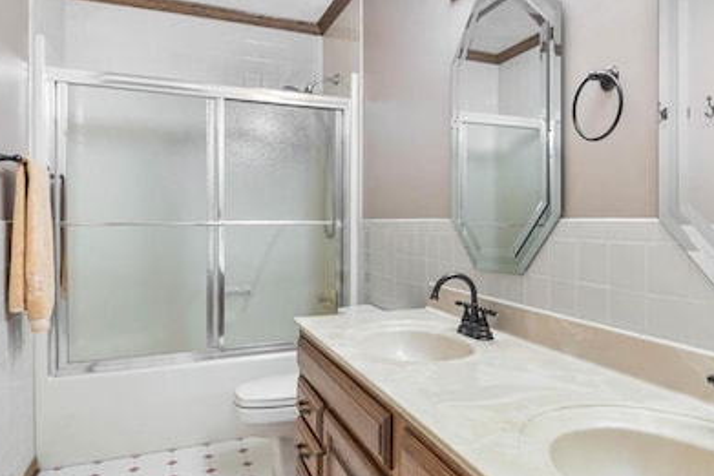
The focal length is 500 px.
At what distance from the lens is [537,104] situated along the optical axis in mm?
1380

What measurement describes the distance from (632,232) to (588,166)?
0.22 meters

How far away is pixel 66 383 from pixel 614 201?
2.44 meters

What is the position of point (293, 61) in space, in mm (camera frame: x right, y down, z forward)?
(-417, -1217, 3493)

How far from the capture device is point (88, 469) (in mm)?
2433

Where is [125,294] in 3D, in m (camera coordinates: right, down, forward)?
(-1.14, 0.28, 2.68)

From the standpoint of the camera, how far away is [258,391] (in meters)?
2.16

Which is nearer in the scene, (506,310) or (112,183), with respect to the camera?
(506,310)

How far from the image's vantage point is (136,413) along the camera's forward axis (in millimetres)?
2539

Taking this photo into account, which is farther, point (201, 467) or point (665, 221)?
point (201, 467)

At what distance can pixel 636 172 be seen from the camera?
1.08m

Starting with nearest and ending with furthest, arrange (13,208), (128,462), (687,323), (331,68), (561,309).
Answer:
(687,323) → (561,309) → (13,208) → (128,462) → (331,68)

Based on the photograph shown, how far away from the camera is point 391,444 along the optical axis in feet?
3.33

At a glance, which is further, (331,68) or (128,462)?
(331,68)

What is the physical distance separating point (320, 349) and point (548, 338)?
648 millimetres

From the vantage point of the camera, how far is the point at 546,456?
2.35ft

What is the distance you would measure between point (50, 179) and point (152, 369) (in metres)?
0.99

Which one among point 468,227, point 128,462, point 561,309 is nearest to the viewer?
point 561,309

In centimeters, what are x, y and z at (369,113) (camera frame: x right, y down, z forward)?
(8, -67, 270)

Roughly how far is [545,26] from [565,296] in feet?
2.44

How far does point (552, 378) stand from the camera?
106 cm

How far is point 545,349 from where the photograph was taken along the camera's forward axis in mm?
1308

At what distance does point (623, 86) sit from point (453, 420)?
0.84 metres
